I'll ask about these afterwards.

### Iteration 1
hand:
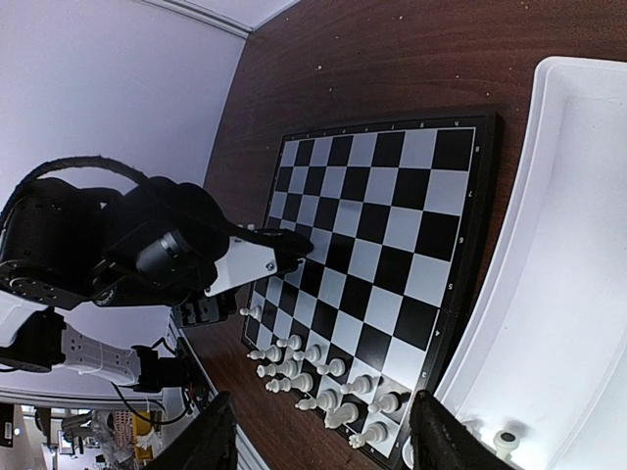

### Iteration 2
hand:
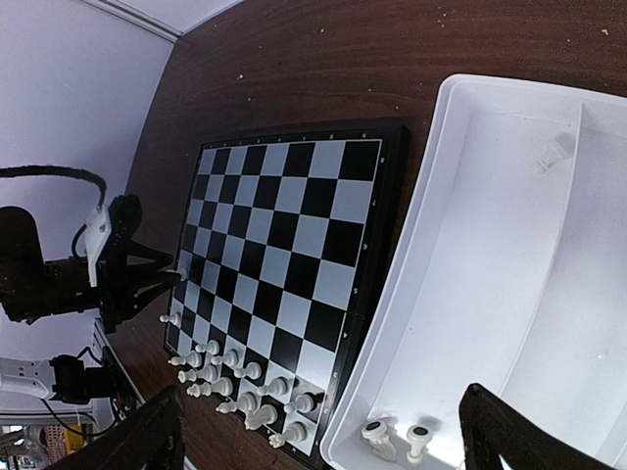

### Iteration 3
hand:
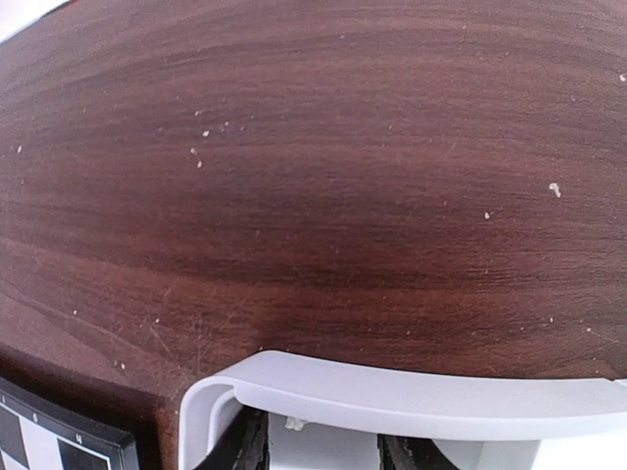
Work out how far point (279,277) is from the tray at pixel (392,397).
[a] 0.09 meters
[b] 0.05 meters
[b] 0.05 meters
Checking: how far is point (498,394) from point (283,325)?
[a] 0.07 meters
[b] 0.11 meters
[a] 0.07 meters
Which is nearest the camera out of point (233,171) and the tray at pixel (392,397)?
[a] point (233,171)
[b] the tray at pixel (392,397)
[b] the tray at pixel (392,397)
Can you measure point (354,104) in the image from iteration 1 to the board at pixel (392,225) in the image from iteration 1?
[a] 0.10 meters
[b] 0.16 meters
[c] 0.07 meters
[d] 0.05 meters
[b] 0.16 meters
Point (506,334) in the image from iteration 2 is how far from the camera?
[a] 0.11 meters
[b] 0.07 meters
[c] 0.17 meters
[c] 0.17 meters
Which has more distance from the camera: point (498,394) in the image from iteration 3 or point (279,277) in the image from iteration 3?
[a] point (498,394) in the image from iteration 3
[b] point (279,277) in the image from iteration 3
[b] point (279,277) in the image from iteration 3
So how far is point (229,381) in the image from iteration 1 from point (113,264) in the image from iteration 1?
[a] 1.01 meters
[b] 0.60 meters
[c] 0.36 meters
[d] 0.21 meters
[c] 0.36 meters
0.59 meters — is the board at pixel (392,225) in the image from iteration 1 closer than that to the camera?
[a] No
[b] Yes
[b] Yes
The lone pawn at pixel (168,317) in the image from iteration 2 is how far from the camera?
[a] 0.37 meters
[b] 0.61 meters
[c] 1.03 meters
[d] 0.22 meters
[a] 0.37 meters
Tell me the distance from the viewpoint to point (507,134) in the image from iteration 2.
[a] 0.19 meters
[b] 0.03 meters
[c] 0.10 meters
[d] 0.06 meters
[a] 0.19 meters
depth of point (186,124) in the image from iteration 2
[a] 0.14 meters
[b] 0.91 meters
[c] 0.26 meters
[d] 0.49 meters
[d] 0.49 meters
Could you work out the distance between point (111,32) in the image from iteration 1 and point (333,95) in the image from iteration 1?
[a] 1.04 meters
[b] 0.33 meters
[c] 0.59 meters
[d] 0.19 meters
[c] 0.59 meters
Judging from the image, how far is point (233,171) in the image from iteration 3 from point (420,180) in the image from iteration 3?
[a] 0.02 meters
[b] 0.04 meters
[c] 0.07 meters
[c] 0.07 meters
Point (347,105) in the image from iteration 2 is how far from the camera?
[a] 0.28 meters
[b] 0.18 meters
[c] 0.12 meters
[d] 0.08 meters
[a] 0.28 meters
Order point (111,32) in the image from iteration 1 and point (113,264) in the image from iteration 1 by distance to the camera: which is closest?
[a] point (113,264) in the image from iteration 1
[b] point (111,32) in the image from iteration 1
[a] point (113,264) in the image from iteration 1
